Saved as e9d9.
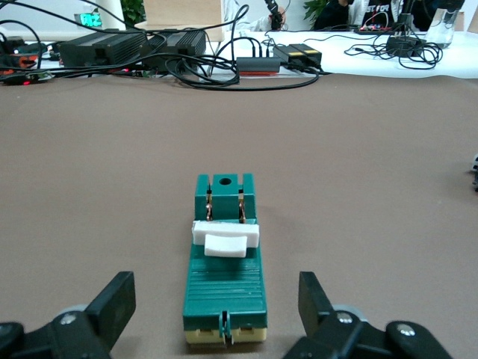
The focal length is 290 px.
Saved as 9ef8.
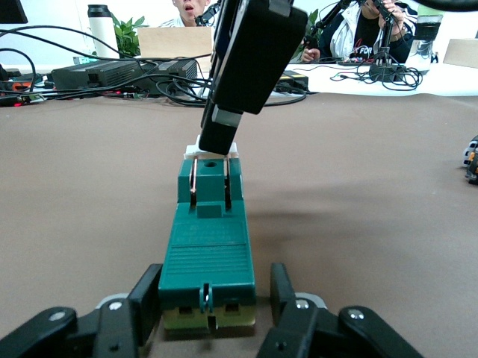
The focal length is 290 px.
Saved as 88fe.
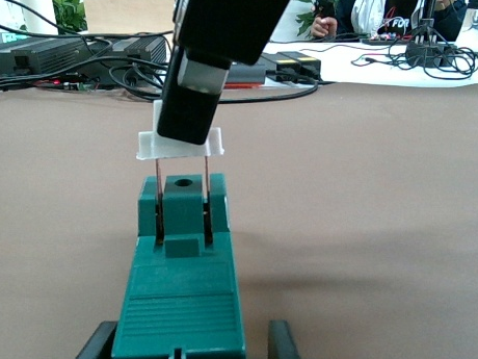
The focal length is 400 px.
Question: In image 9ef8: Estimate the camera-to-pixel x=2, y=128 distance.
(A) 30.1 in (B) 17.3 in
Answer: (B) 17.3 in

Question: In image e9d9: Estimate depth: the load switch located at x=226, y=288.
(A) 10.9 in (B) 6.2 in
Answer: (B) 6.2 in

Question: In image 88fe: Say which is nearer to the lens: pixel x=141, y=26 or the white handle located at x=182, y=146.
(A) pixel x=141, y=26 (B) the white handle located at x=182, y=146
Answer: (B) the white handle located at x=182, y=146

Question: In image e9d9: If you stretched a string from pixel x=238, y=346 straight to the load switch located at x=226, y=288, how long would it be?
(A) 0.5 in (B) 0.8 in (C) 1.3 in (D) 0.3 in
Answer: (C) 1.3 in

